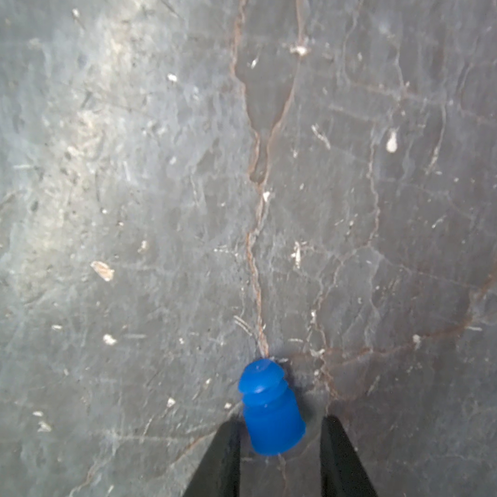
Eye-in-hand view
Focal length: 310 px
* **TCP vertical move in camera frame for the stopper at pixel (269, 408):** Up.
